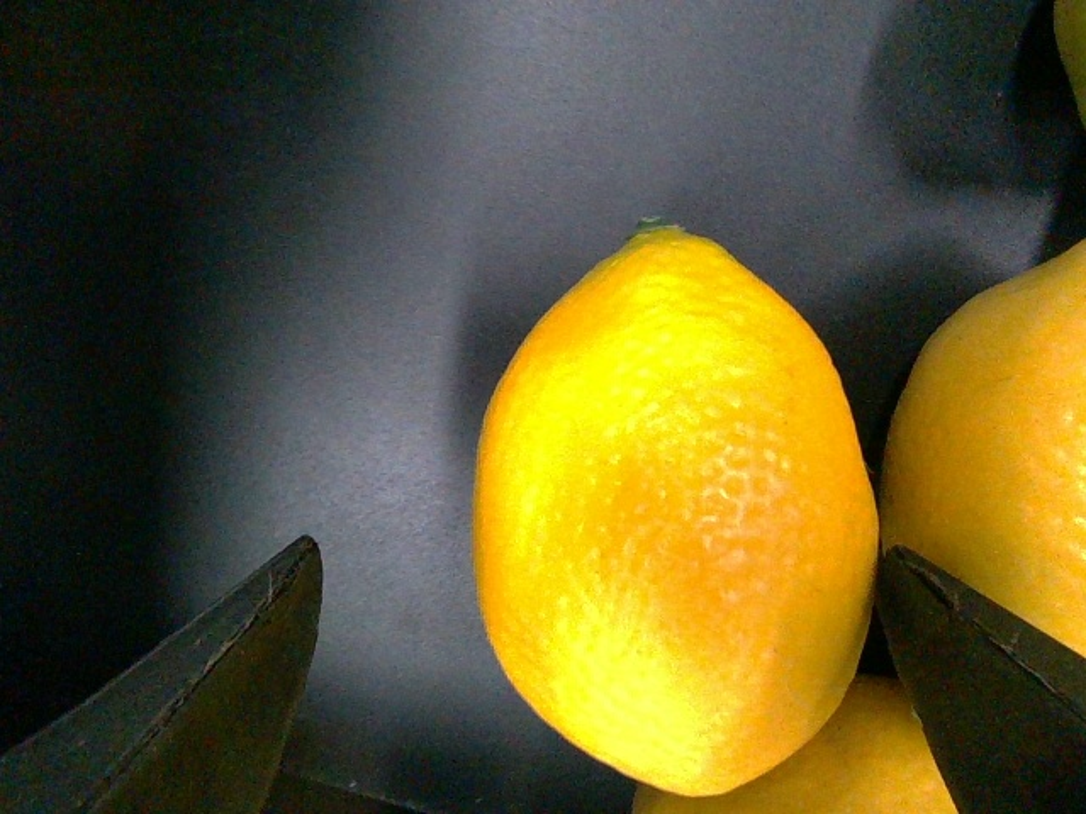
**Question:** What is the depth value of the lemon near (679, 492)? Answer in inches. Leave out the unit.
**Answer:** 3.2

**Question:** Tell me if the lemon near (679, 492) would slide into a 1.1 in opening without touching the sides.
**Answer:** No.

